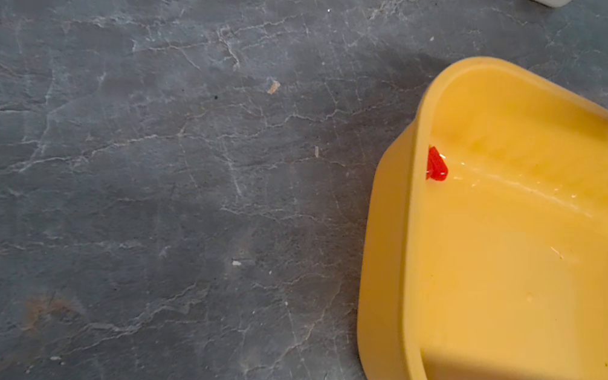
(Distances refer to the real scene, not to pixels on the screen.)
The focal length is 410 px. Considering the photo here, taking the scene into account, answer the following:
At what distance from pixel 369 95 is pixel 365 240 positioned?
86mm

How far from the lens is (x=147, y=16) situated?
0.21 metres

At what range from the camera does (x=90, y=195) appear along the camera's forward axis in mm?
174

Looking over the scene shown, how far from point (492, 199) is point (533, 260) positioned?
0.04 metres

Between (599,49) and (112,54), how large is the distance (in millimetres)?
369

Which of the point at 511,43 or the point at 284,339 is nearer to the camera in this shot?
the point at 284,339

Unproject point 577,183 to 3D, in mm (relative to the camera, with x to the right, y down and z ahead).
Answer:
(177, -3, 256)

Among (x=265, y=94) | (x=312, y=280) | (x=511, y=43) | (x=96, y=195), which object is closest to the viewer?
(x=96, y=195)

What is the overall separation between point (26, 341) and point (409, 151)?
0.522 feet

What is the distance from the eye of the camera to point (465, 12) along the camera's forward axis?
0.29 m

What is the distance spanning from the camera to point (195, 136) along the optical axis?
197 mm

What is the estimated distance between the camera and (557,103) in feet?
0.66

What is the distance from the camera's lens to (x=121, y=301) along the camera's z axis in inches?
6.49

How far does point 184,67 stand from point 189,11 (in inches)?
1.22

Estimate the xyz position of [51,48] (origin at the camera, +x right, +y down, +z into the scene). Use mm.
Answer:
(-111, -58, 187)

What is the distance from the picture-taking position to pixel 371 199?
0.20m

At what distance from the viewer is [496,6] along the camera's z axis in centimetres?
30.5

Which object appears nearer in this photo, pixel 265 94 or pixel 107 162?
pixel 107 162

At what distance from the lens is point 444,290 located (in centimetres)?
21.3

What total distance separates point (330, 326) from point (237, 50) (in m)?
0.14

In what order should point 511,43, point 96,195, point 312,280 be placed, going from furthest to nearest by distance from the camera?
point 511,43, point 312,280, point 96,195

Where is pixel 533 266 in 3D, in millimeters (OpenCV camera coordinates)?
(140, 44, 239)

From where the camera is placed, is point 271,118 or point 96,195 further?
point 271,118
